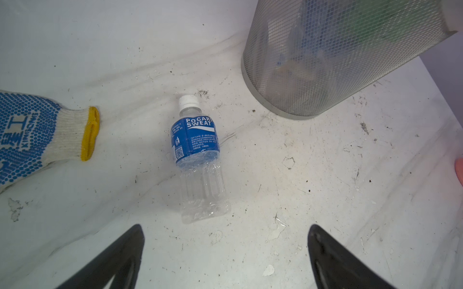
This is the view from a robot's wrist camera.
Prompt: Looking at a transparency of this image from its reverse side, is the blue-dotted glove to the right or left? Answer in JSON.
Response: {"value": "right"}

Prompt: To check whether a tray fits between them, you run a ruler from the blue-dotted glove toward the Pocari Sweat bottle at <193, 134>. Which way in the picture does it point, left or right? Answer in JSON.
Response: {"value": "right"}

